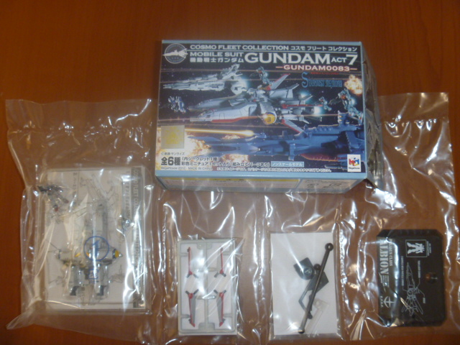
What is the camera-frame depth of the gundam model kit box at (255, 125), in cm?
34.8
